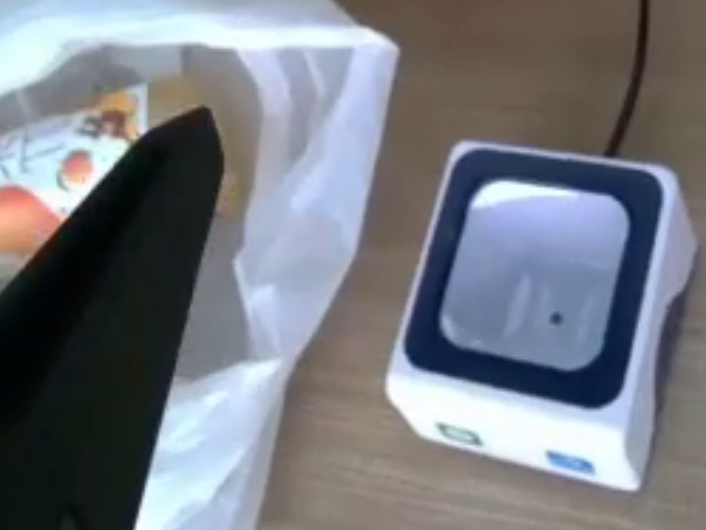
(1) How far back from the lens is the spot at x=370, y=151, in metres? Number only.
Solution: 0.357
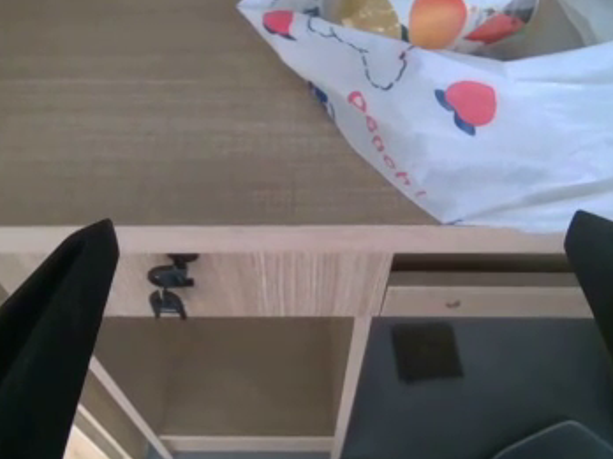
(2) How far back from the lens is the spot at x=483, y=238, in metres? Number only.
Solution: 0.360
